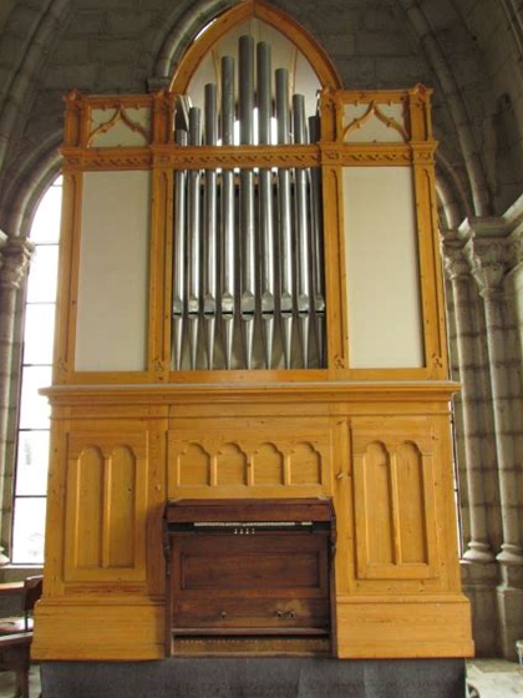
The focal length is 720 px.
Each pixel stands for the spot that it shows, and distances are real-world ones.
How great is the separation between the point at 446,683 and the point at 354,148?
12.6ft

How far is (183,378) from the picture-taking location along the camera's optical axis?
515cm

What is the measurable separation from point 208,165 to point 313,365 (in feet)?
5.82

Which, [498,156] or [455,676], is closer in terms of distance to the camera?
[455,676]

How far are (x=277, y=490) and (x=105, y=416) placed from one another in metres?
1.33

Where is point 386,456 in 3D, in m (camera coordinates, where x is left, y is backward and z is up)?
(-0.87, -5.03, -0.75)

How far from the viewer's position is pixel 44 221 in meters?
8.13

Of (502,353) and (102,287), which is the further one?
(502,353)

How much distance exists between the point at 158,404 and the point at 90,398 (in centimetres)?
49

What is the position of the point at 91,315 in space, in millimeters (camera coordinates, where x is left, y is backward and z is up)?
(1255, -5278, 244)

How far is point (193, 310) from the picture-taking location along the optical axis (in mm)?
5271

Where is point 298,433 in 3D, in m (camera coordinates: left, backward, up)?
(-0.26, -5.05, -0.59)

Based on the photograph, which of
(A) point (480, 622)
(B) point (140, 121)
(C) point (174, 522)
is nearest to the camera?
(C) point (174, 522)

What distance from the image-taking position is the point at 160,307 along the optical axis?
5252 millimetres

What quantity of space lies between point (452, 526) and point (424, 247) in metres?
2.01

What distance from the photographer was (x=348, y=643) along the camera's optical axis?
4.72 metres

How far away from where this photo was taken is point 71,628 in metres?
4.81

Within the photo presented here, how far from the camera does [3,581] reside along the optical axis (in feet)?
23.2

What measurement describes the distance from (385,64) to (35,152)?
157 inches

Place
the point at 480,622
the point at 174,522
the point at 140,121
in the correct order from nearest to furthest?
the point at 174,522 → the point at 140,121 → the point at 480,622

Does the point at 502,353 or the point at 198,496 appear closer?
the point at 198,496

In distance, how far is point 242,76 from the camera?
19.3 feet

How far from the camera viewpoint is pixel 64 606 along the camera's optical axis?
190 inches
